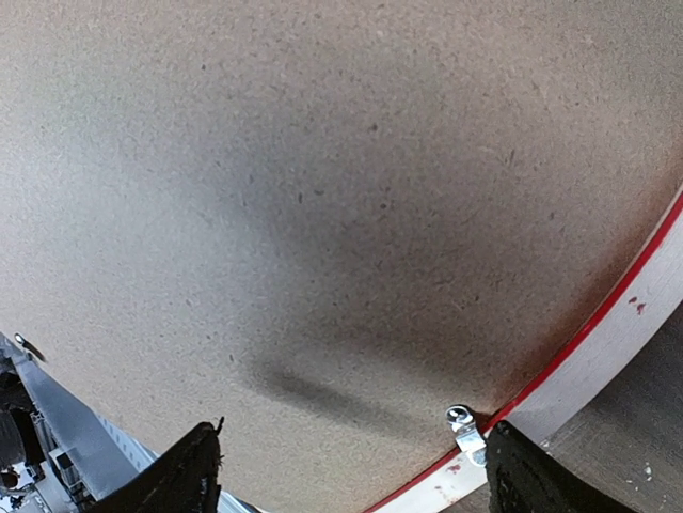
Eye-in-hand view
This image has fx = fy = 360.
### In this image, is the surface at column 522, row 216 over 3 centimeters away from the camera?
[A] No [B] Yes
B

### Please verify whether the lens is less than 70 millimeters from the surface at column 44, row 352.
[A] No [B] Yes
A

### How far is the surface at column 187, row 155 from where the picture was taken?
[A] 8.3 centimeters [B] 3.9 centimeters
A

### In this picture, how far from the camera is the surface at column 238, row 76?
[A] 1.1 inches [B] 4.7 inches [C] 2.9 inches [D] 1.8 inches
C

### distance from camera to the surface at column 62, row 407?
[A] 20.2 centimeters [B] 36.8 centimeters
B

